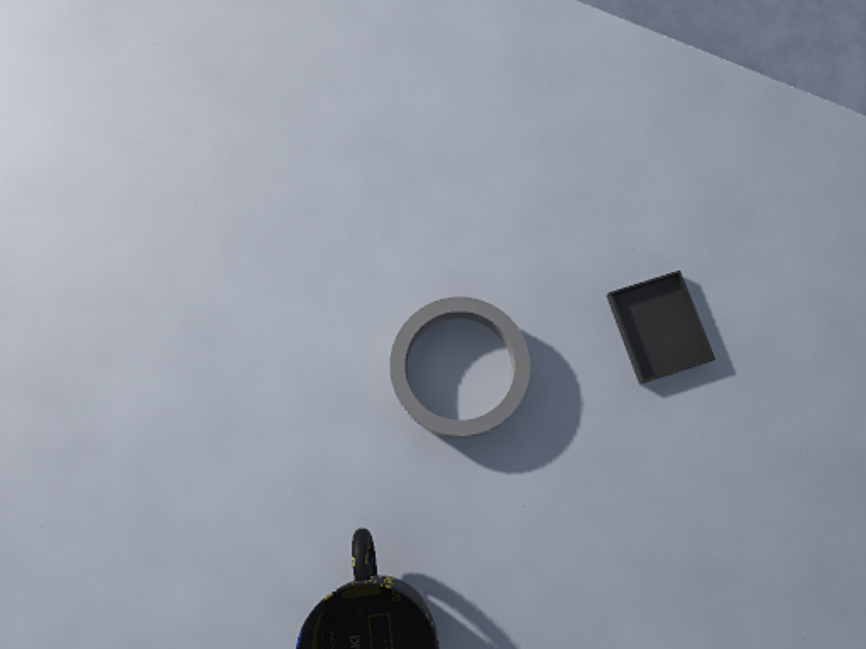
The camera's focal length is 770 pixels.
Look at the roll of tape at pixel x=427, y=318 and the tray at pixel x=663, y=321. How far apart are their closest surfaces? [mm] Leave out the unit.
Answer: 71
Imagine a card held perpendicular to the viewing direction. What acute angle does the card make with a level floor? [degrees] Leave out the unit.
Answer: 12
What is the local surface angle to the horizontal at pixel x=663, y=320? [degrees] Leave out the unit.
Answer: 0
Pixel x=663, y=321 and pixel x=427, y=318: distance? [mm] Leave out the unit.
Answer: 172
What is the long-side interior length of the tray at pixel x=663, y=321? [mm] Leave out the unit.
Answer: 65
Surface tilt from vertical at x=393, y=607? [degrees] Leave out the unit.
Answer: 90
